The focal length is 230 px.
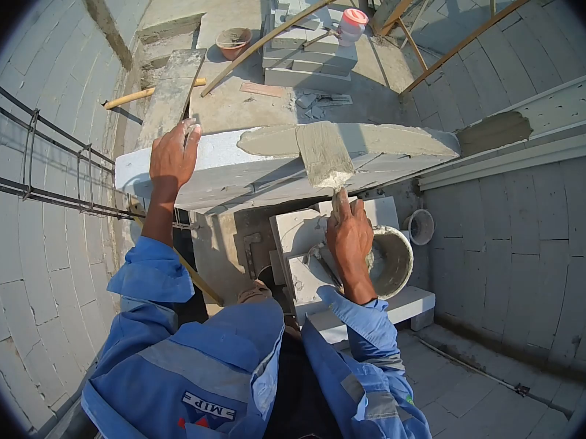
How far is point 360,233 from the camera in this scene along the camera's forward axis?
410mm

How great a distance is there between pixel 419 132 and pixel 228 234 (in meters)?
1.184

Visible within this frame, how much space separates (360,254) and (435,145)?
0.386 metres

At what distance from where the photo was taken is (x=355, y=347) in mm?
392

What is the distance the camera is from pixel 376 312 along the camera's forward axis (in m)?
0.373

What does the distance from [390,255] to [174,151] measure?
875 mm

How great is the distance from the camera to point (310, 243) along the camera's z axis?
98.1 centimetres

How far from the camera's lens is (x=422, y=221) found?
4.968ft

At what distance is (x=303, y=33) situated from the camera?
0.961m

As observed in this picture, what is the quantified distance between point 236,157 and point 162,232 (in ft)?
0.652

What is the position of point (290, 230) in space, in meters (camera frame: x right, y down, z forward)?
(-0.012, 0.047, 0.988)

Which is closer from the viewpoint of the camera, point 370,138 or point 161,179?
point 161,179

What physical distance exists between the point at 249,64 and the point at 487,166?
5.740ft

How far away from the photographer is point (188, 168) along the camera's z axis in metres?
0.369

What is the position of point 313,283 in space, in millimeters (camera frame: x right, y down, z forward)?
(84, 267, 904)

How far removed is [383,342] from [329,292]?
0.494 ft

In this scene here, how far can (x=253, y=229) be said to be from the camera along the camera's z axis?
1.339m

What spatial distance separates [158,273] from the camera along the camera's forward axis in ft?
1.082

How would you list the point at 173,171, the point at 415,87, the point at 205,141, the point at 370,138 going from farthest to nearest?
the point at 415,87, the point at 370,138, the point at 205,141, the point at 173,171

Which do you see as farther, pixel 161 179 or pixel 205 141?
pixel 205 141

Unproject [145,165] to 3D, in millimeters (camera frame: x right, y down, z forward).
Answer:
(-297, -110, 372)

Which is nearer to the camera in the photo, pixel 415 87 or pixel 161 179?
pixel 161 179

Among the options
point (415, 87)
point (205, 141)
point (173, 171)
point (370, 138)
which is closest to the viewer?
point (173, 171)
